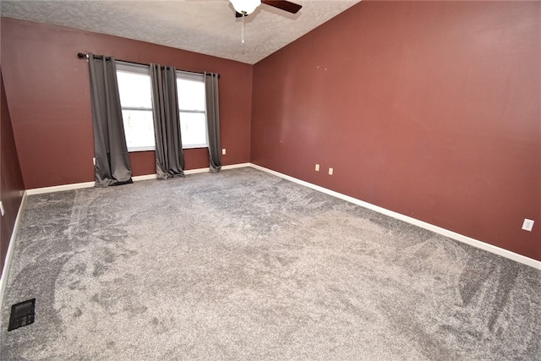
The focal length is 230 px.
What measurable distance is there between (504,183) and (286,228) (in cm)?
215

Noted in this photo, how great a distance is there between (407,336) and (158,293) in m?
1.58

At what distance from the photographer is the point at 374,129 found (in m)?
3.16

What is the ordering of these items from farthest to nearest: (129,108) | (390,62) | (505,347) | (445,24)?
(129,108) → (390,62) → (445,24) → (505,347)

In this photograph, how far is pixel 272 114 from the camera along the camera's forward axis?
472 cm

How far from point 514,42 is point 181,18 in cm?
367

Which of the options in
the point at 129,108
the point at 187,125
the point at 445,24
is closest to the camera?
the point at 445,24

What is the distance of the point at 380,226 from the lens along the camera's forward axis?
2.77 m

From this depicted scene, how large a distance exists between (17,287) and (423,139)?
387 cm

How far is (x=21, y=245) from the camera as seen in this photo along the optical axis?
6.70ft

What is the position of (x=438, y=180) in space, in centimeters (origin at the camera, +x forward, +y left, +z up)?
(265, -191, 0)

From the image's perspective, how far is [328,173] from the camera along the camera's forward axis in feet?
12.6

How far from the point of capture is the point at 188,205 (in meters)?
3.11

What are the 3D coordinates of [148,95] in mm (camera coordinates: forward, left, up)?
(3984, 2090, 1446)

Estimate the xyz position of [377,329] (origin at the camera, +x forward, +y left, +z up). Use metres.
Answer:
(1.39, -0.64, -0.89)

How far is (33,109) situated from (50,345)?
3.28m

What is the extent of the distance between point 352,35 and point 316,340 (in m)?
3.61

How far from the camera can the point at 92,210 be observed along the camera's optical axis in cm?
281

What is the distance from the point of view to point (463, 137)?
2.43 metres

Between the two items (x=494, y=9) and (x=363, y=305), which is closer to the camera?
(x=363, y=305)

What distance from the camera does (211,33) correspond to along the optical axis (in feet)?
11.9

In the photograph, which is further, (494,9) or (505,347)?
(494,9)

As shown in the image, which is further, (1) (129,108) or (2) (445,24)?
(1) (129,108)
